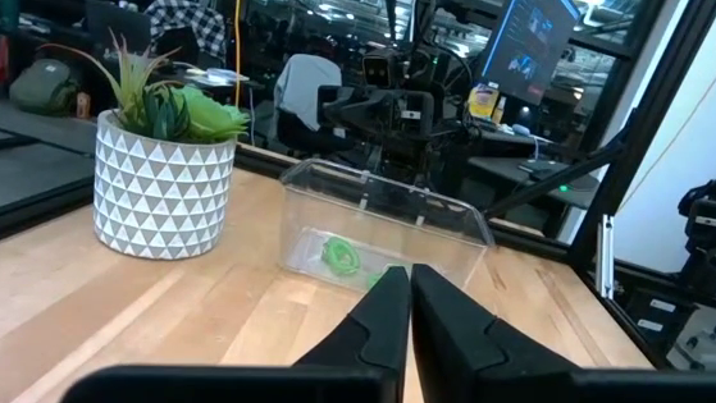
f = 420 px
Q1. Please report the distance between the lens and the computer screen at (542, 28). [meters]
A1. 1.471 m

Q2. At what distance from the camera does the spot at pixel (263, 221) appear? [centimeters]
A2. 57.9 cm

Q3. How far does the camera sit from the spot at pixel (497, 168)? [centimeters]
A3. 123.5 cm

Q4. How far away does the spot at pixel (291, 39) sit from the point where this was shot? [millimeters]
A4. 3599 mm

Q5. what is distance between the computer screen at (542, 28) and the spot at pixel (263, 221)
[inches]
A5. 53.5 in

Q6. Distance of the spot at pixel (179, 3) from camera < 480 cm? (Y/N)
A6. Y

